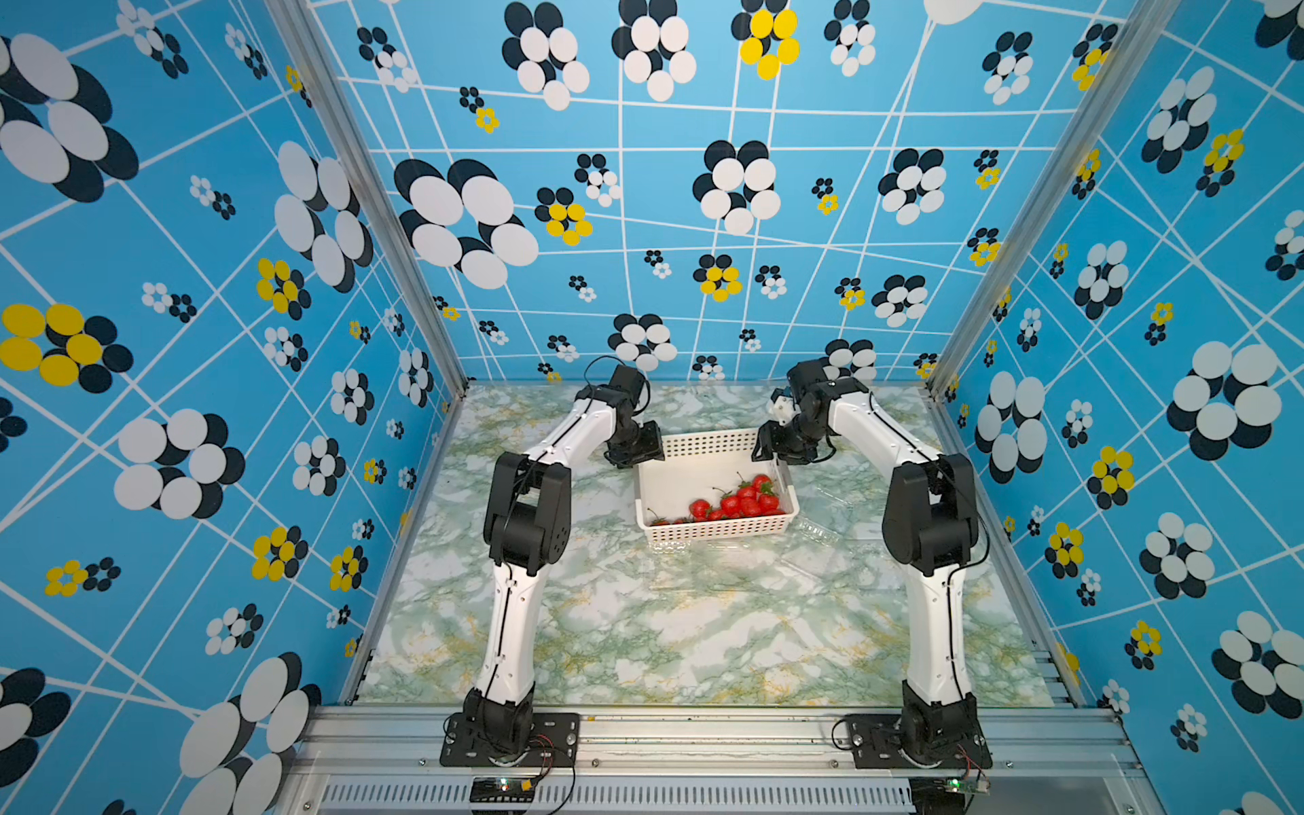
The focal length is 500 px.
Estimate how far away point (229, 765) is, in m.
0.63
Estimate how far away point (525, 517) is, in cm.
59.5
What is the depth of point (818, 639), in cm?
85.1
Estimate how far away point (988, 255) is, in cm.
99.6
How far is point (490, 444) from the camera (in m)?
1.12
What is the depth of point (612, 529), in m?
0.98
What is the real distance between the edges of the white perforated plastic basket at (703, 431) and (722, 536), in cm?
22.4
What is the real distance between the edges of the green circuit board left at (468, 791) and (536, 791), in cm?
10.1
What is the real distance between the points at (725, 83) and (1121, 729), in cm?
116.8
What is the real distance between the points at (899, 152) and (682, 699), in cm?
97.9
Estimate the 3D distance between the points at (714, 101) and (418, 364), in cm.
79.3
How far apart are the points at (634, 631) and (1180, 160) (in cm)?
104.8
